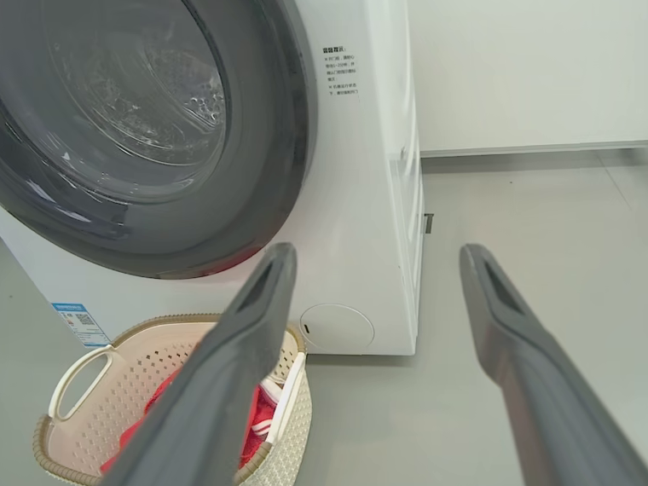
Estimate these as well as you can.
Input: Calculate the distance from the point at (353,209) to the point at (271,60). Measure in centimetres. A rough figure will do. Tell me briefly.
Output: distance from the point at (353,209) to the point at (271,60) is roughly 18cm
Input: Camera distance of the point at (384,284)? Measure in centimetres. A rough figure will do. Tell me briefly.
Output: The point at (384,284) has a depth from the camera of 52cm.
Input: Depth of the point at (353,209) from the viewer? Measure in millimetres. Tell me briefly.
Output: The point at (353,209) sits 461mm from the camera.
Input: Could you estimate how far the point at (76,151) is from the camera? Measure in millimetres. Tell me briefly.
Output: The estimated depth of the point at (76,151) from the camera is 534mm.
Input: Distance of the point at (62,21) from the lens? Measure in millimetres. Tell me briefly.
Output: The depth of the point at (62,21) is 438mm.
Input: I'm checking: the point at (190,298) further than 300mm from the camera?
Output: yes
